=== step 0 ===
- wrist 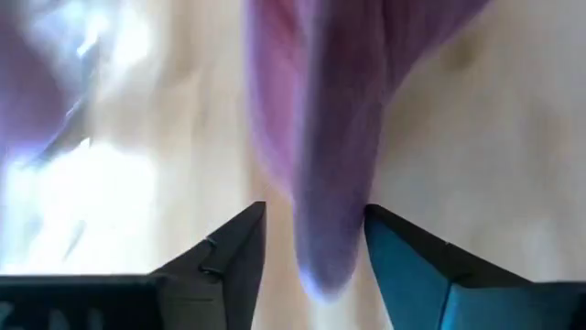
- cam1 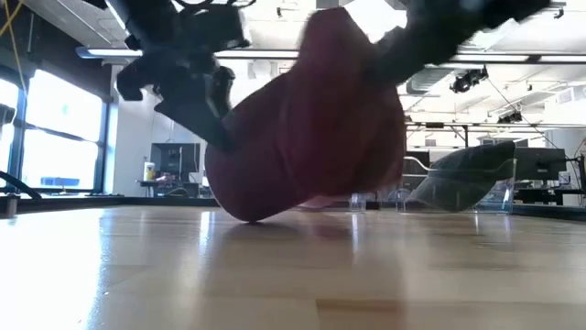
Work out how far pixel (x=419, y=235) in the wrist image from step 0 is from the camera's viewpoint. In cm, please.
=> ~8.0cm
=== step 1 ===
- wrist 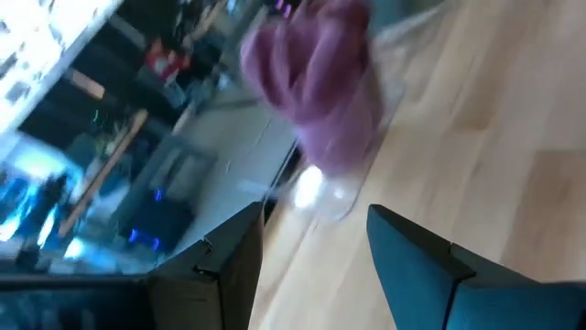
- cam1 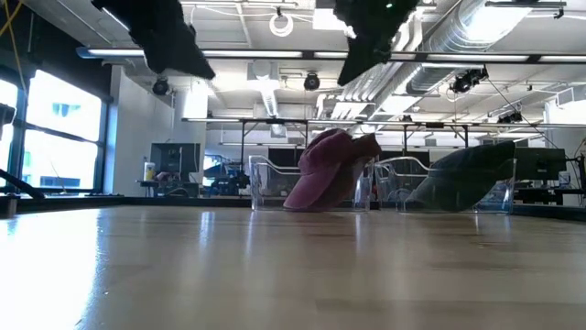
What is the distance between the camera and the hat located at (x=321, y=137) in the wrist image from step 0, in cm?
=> ~11.9cm
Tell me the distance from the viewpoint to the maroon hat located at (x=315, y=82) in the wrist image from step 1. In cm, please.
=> ~37.2cm
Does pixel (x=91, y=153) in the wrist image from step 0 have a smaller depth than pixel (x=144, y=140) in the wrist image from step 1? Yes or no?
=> Yes
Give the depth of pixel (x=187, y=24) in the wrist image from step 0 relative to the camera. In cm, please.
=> ~27.1cm
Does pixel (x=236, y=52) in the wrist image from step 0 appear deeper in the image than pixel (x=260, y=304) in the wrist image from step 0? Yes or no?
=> Yes
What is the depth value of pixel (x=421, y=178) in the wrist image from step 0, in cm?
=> ~18.2cm
